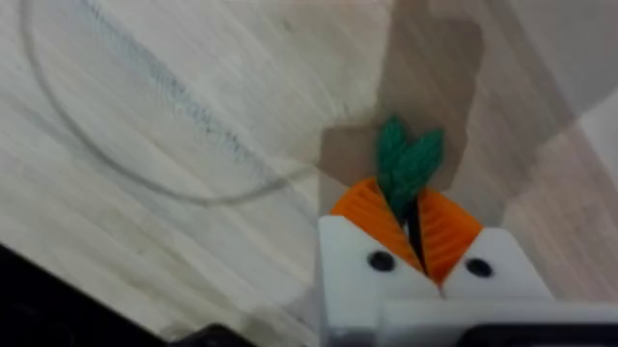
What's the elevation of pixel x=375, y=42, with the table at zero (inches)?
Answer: 0.0
